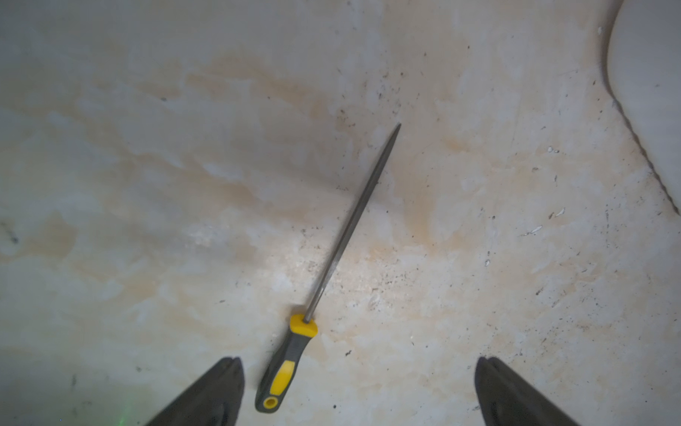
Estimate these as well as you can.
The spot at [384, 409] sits 18.9 centimetres from the camera.
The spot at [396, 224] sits 14.7 centimetres from the camera.
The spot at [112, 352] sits 13.1 centimetres from the camera.
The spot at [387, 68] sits 12.2 centimetres from the camera.
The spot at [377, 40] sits 11.8 centimetres from the camera.
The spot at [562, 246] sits 18.4 centimetres from the camera.
